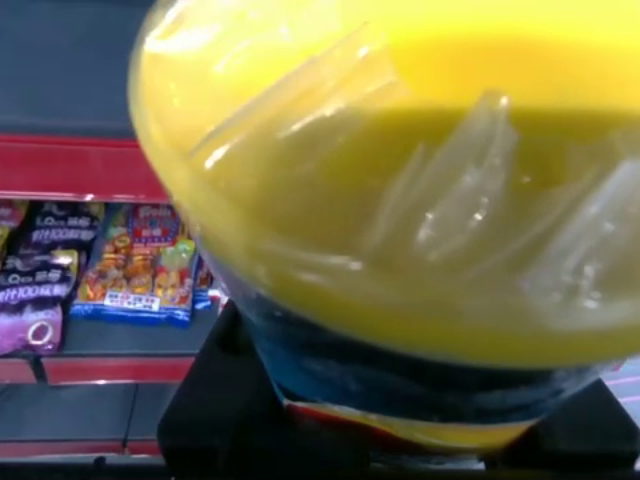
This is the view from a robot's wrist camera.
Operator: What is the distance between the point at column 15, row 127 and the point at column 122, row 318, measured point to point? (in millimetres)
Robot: 403
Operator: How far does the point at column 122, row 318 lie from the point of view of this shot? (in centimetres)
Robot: 62.2
